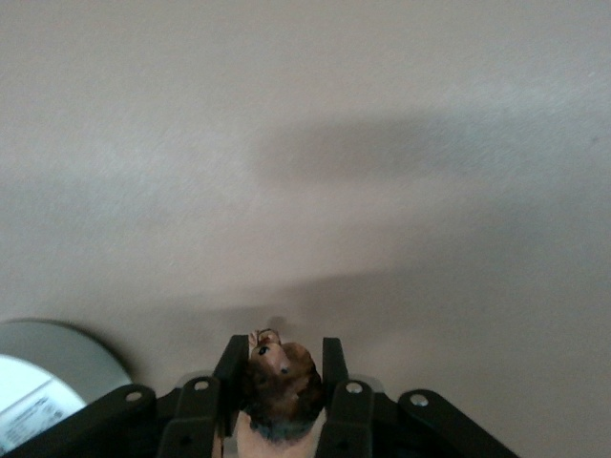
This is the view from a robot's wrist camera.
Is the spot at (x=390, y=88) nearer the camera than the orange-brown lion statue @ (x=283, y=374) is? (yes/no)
no
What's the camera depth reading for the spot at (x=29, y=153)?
roughly 19.0 centimeters
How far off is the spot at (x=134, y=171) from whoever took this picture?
roughly 19.3 centimeters
